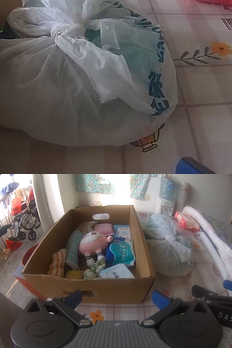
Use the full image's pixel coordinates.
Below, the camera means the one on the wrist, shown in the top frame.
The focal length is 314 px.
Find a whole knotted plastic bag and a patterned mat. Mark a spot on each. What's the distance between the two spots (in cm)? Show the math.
Whole knotted plastic bag: pixel (78, 66), depth ≈ 30.0 cm
Patterned mat: pixel (216, 91), depth ≈ 38.8 cm
Gap in the image plane ≈ 18.8 cm
Depth gap = 38.8 - 30.0 = 8.8 cm
Distance = √(gap in the image plane² + depth gap²) = √(18.8² + 8.8²) = 20.8 cm
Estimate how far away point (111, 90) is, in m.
0.29
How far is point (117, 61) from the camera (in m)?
0.30
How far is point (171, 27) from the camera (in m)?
0.50
